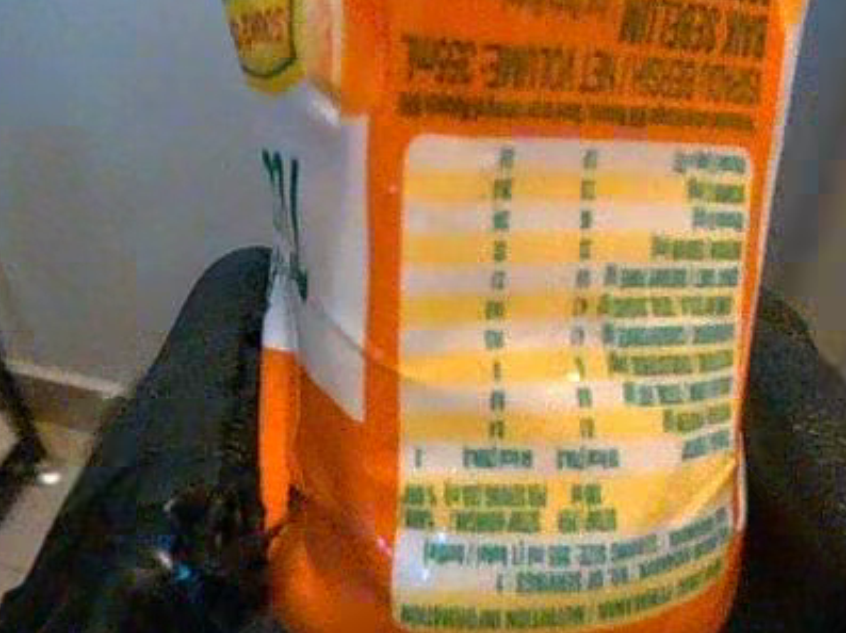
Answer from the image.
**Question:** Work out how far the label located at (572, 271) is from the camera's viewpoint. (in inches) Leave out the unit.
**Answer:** 2.3

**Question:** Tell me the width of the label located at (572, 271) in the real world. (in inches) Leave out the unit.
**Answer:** 0.9

